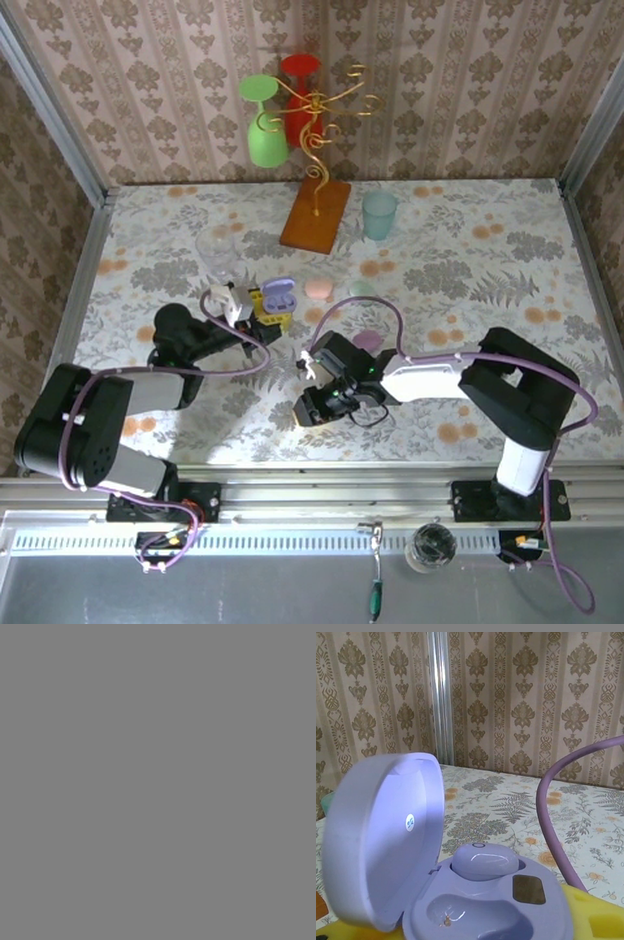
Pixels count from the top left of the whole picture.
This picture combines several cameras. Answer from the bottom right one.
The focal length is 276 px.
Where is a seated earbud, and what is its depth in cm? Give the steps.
Position in the image: (486, 861)
Endpoints: (451, 862), (518, 862)
Span in the image = 518 - 451 = 67 px
True span: about 2.1 cm
Depth = focal length * true span / span in the image = 276 * 2.1 / 67 = 8.7 cm
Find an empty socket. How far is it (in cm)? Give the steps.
Position in the image: (469, 911)
Endpoints: (427, 915), (532, 927)
Span in the image = sqrt((532 - 427)^2 + (927 - 915)^2) = 106 px
True span: about 2.4 cm
Depth = focal length * true span / span in the image = 276 * 2.4 / 106 = 6.2 cm
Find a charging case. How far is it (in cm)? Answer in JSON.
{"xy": [490, 929], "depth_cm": 6.5}
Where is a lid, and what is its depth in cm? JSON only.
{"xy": [384, 837], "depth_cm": 7.2}
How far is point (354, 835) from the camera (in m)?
0.046
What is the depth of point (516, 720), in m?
0.779
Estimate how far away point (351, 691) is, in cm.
58.2
